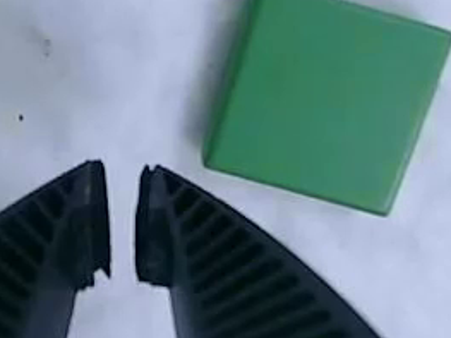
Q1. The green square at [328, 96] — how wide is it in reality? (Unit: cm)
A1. About 3.7 cm

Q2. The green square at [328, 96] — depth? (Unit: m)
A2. About 0.138 m

